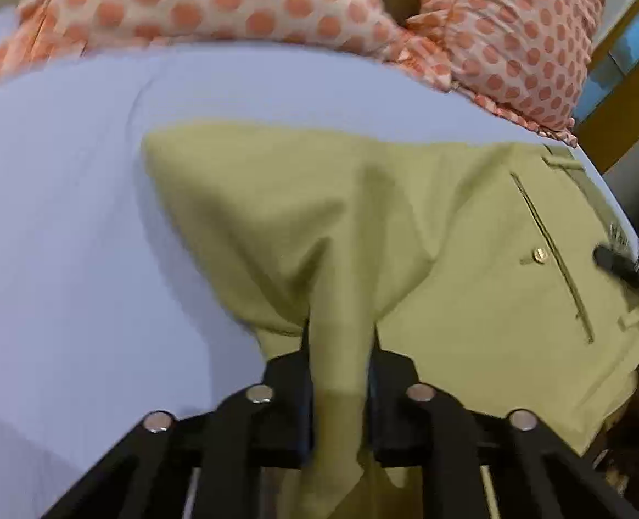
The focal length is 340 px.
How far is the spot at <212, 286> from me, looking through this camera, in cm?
14.1 centimeters from the camera.

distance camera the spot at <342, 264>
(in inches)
Around 4.6 inches.

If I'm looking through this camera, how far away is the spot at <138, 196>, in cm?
About 15.2 centimeters.

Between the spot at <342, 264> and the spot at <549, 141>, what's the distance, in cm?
Estimated: 59.4 centimeters.

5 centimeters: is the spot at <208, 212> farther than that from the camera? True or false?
true

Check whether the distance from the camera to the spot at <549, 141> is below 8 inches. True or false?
false

